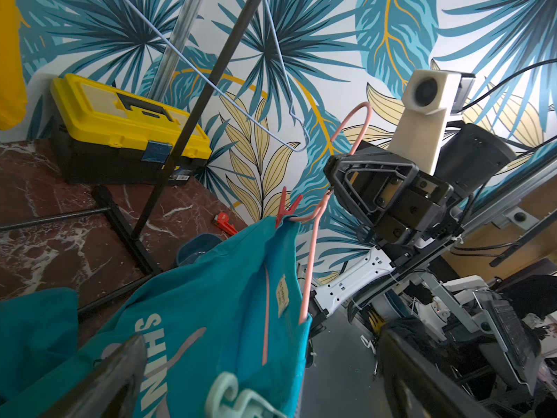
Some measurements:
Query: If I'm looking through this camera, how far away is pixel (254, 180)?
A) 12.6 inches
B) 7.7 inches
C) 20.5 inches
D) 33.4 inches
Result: D) 33.4 inches
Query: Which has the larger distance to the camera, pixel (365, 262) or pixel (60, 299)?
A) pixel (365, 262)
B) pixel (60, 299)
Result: A) pixel (365, 262)
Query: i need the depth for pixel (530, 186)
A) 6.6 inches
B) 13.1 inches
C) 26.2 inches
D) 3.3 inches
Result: C) 26.2 inches
